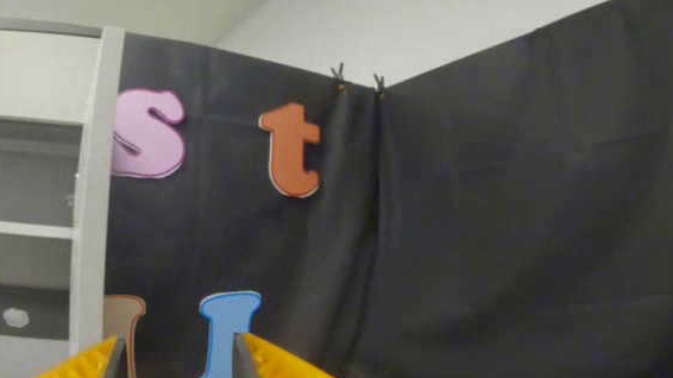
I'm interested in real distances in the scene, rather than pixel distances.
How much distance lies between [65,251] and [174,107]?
1.400 feet

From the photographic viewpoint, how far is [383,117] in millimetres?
1175

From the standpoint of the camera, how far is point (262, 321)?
0.838m

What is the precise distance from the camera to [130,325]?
2.119 ft

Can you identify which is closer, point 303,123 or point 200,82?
point 200,82

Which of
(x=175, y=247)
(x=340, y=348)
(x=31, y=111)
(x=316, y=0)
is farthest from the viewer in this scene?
(x=316, y=0)

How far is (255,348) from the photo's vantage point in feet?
0.435

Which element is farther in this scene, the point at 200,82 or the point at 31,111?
the point at 200,82

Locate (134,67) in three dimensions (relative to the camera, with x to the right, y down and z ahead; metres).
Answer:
(-0.439, -0.324, 0.739)

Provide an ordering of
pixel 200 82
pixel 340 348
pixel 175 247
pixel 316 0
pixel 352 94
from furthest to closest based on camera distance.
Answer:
pixel 316 0
pixel 352 94
pixel 340 348
pixel 200 82
pixel 175 247

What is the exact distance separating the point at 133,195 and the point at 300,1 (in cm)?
179.8

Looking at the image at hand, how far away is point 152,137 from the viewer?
0.718 meters

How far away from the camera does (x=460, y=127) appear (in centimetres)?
98.6

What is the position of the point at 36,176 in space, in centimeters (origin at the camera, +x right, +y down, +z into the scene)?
(-52.7, -2.4, 52.4)

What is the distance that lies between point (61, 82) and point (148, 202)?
0.386 metres

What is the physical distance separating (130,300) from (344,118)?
0.784m

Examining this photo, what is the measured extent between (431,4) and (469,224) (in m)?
0.977

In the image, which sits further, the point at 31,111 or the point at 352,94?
the point at 352,94

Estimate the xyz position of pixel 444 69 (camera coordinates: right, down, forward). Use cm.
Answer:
(34.7, -37.8, 106.5)

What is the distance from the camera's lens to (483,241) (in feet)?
2.836

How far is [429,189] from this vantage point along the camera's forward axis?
1.003 m

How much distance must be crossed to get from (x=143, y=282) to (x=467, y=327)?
2.420ft

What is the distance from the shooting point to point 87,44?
396 mm
